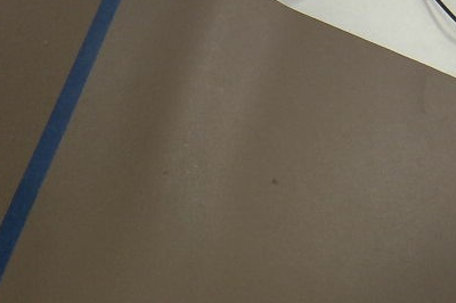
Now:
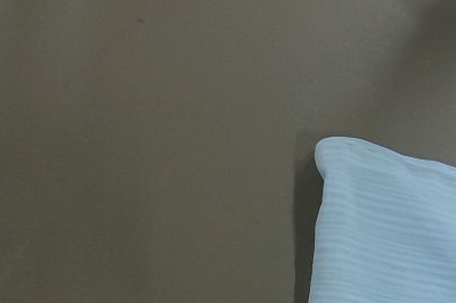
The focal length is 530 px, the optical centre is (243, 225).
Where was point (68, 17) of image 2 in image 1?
[193, 168]
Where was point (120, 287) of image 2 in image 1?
out of view
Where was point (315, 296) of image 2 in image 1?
out of view
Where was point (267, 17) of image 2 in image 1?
[417, 195]
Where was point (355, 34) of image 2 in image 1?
out of view
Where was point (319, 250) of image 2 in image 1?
out of view
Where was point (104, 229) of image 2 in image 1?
out of view
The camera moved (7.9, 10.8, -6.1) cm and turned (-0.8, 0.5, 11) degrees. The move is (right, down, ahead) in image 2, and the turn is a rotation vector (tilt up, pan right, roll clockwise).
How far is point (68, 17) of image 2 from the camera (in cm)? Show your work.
In image 1: (193, 168)
Lens distortion: small
Corrected for the turn = (193, 168) rotated by (0.8, -0.5, -11) degrees = (178, 172)
Shift in y = 172 − 17 = 155 px
Pixels from centre = 172 − 225 = -53 px
Depth = (focal length × move down − pixels from centre × move ahead) ÷ shift = (530 × 10.8 − (-53) × (-6.1)) ÷ 155 = (5724 − 323.3) ÷ 155 = 5400.7 ÷ 155 = 34.8 cm
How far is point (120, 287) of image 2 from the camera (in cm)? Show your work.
In image 1: out of view, so can't triangulate
Depth by eye ≈ 30.2 cm
